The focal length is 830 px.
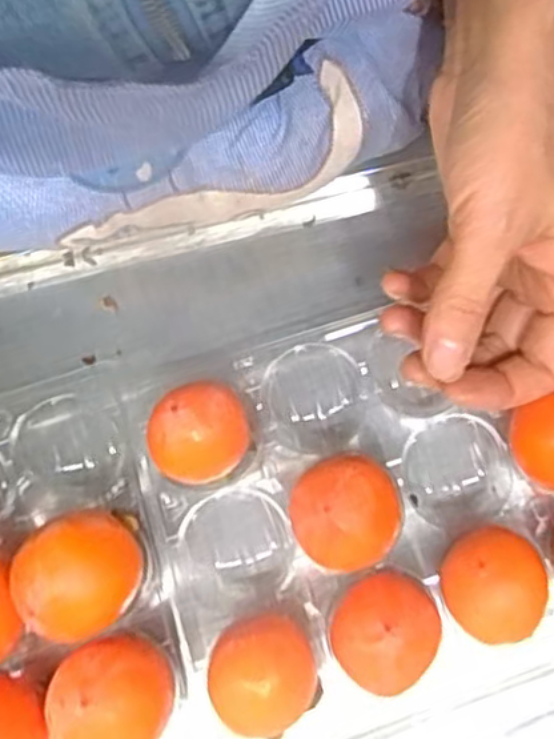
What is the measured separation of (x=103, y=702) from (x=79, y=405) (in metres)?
0.124

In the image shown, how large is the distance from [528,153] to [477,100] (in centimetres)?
2.5

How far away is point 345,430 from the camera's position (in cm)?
38.4

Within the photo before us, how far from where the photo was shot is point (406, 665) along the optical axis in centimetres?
31.7

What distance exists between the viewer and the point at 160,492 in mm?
358

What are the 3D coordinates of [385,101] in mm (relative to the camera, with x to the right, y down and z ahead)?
(43, -107, 318)

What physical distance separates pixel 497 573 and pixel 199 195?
0.180 meters

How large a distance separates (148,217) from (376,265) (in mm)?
116

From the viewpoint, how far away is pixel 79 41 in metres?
0.193

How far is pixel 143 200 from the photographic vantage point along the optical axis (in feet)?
1.039

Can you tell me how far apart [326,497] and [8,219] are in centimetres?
16.2

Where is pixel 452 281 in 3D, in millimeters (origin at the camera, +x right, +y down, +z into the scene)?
(56, -28, 261)

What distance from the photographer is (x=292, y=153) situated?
0.316 metres

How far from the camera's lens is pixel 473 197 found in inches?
9.80

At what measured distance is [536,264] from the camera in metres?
0.266

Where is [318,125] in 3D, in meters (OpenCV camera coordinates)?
(0.016, -0.095, 0.313)

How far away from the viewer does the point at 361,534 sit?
0.324 metres

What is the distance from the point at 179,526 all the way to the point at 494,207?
0.612ft
